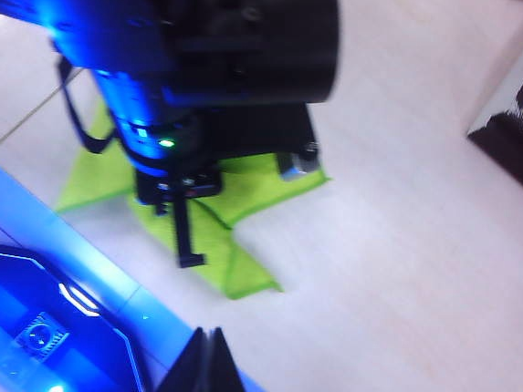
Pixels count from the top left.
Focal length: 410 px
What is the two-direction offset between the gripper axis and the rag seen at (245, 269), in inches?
0.2 right, 7.0 down
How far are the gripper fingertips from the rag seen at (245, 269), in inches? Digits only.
10.5
